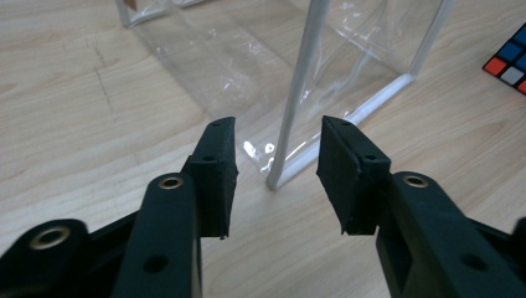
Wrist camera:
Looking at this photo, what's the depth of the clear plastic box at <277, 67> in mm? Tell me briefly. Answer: Around 275 millimeters.
